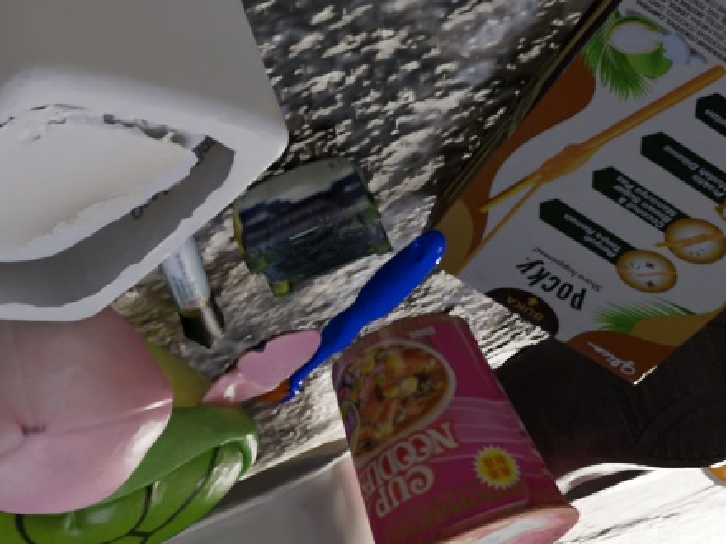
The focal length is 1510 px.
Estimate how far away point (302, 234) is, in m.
0.51
